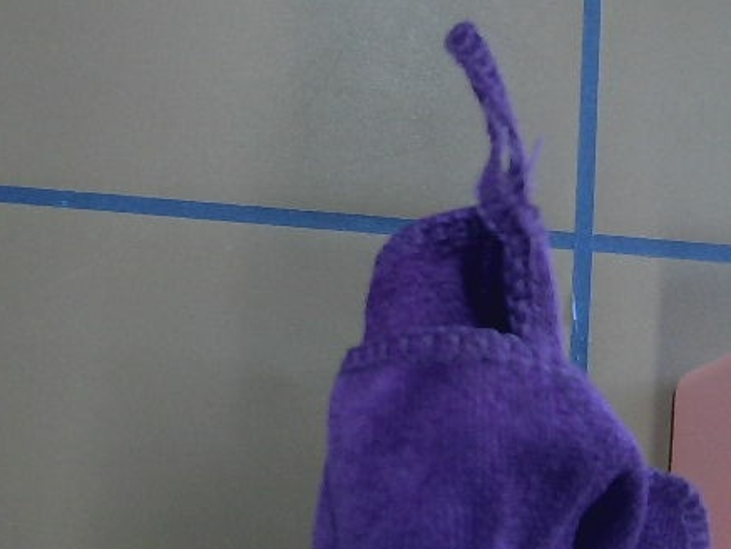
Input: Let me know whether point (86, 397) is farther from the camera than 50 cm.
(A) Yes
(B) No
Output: B
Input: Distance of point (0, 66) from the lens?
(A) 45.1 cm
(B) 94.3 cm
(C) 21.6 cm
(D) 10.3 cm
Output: A
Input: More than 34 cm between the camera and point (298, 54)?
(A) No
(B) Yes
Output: B
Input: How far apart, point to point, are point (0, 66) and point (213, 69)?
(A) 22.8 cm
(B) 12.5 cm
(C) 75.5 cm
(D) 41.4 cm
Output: B
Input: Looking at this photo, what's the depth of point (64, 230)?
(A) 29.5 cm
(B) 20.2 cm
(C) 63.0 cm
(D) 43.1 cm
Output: D
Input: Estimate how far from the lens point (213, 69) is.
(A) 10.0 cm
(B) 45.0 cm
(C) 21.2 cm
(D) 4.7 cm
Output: B
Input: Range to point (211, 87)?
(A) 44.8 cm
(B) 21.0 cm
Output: A
